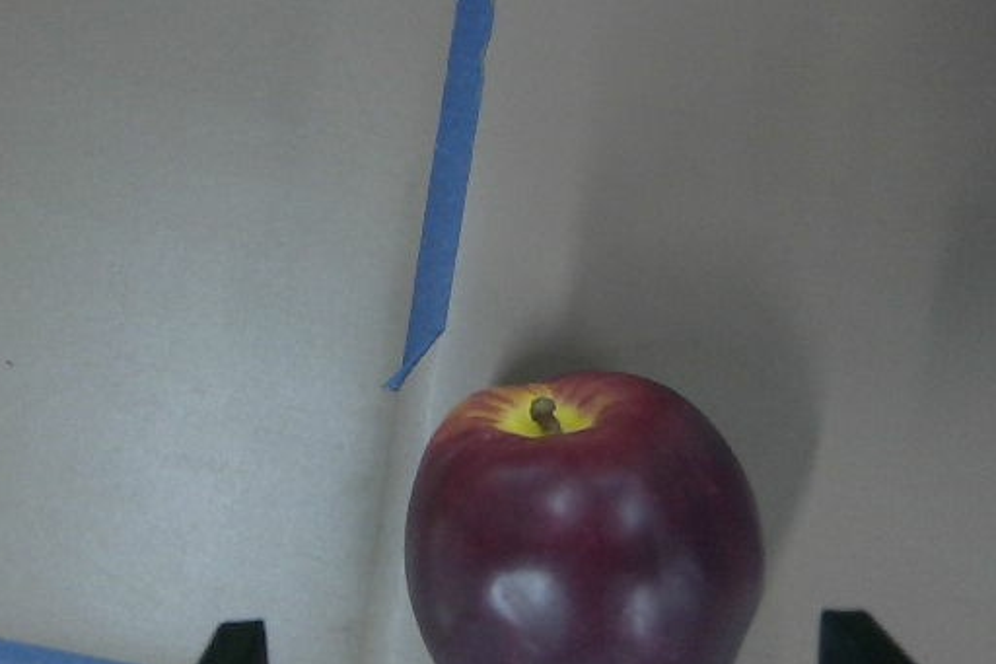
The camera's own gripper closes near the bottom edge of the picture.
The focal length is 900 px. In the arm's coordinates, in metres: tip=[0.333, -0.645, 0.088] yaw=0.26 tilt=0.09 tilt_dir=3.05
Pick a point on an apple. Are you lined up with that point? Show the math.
Apple: at (582, 563)
Where the gripper would land: (540, 579)
Gap right in the image ≈ 0.008 m
Gap up in the image ≈ 0.003 m
Image right, in the arm's axes = (cos(yaw), sin(yaw)) = (cos(0.26), sin(0.26)) = (0.966, 0.257)
Image up, in the arm's axes = (-sin(yaw), cos(yaw)) = (-0.257, 0.966)
Move = gap right × image right + gap up × image up = 0.008 × (0.966, 0.257) + 0.003 × (-0.257, 0.966) = (0.007, 0.005) m
Target = tip + move = (0.333, -0.645) + (0.007, 0.005) = (0.340, -0.640) m
Distance to move = √(0.007² + 0.005²) = 0.009 m
Lined up (within 0.02 m)? 0.009 < 0.02, so yes
